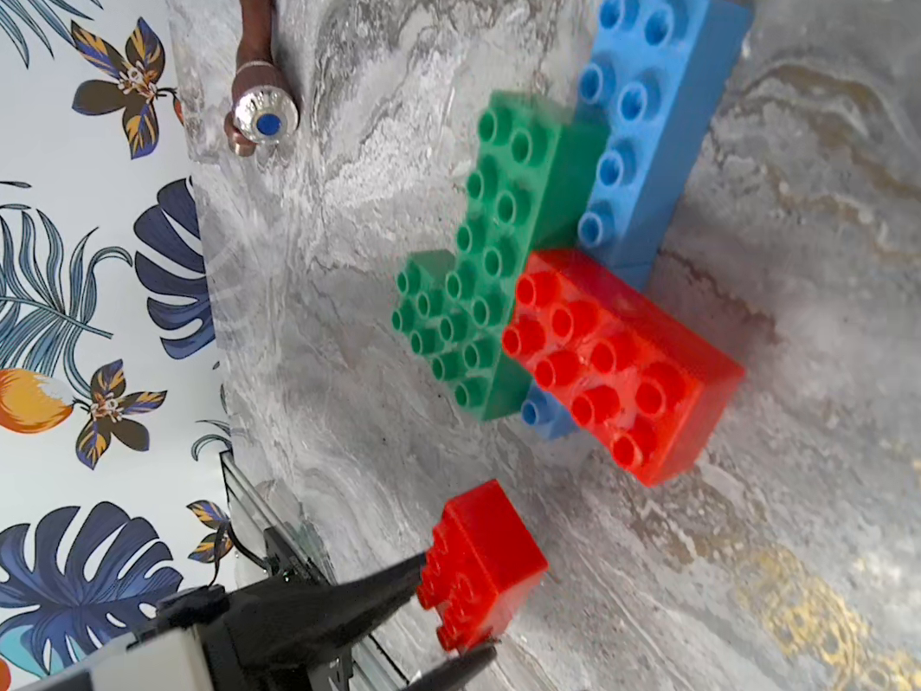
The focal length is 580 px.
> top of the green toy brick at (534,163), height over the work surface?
Its top is 4.3 centimeters up.
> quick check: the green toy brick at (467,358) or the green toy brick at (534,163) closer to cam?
The nearer one is the green toy brick at (534,163).
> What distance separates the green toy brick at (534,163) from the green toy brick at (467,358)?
6.5 centimeters
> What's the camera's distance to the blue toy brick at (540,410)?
Estimated at 20.0 centimeters.
